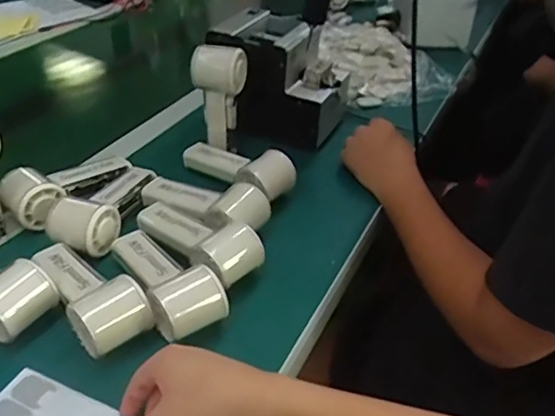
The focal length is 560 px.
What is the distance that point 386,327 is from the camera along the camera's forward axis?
30.73 inches

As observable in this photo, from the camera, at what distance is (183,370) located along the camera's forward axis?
0.398 meters

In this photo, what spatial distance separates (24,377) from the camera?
47.8 centimetres

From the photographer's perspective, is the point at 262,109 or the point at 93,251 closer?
the point at 93,251

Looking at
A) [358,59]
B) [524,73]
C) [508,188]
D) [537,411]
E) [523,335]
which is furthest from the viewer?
[524,73]

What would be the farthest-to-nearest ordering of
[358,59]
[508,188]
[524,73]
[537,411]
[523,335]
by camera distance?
[524,73] > [358,59] > [508,188] > [537,411] > [523,335]

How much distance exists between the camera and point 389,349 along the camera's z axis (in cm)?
78.7

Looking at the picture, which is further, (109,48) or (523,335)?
(109,48)

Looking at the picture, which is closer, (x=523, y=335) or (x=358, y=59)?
(x=523, y=335)

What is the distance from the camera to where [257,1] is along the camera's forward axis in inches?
90.88

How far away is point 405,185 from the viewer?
2.178ft

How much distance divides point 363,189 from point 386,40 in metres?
0.463

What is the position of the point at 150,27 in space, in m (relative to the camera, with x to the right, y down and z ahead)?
(-0.336, -0.478, 1.481)

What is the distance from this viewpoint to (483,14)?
1231 mm

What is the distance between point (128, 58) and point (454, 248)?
1.197 m

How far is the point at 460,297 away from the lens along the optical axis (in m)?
0.572

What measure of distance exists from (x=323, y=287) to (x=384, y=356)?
0.788 ft

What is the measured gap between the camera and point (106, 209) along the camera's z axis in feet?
1.959

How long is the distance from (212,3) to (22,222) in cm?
166.1

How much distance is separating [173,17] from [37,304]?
44.66 inches

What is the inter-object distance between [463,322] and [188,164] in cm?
39.3

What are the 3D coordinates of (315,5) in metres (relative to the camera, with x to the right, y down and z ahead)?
(0.050, -0.267, 0.739)

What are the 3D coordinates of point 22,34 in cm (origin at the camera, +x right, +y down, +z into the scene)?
(-51.2, -34.9, 112.7)
